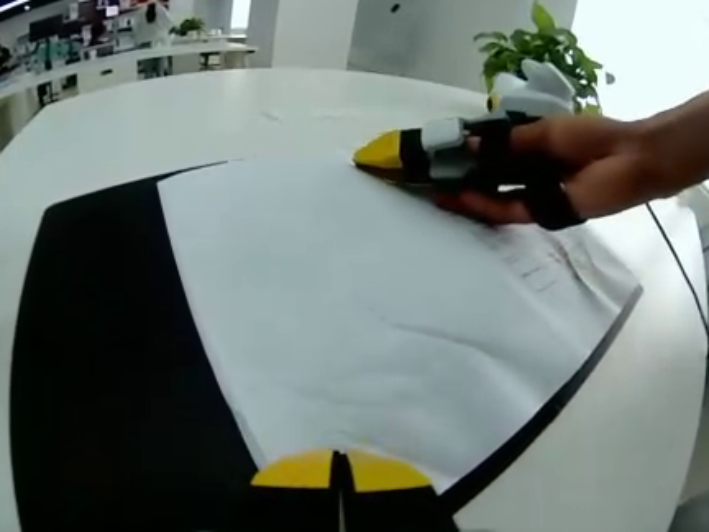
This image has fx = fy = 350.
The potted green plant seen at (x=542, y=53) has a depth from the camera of 693 millimetres.
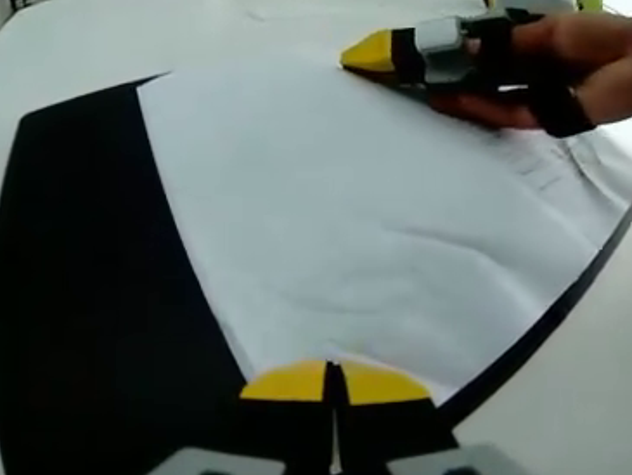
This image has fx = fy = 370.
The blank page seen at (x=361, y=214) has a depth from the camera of 178 millimetres.
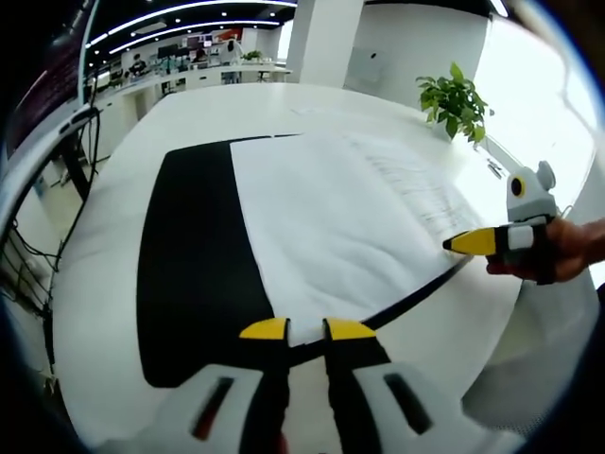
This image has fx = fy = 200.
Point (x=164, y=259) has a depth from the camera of 141 millimetres.
